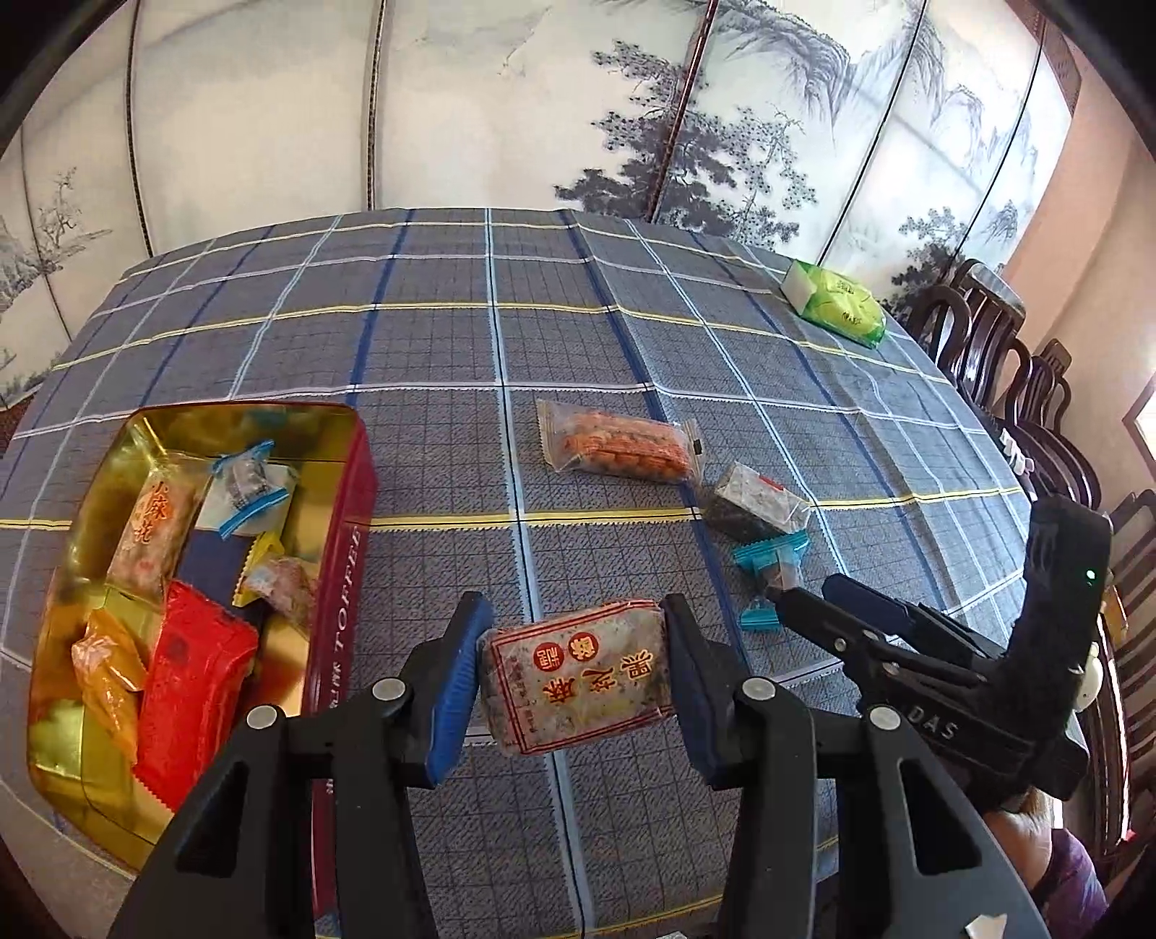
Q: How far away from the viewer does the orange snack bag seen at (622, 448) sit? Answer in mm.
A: 252 millimeters
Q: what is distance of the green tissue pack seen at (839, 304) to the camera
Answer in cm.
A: 45.4 centimeters
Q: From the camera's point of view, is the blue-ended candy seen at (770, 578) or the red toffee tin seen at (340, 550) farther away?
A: the blue-ended candy
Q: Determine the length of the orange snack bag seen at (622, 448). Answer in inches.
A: 3.8 inches
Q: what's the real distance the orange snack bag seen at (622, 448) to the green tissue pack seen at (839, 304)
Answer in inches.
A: 16.7 inches
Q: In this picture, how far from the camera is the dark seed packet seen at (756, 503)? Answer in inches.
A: 9.5 inches
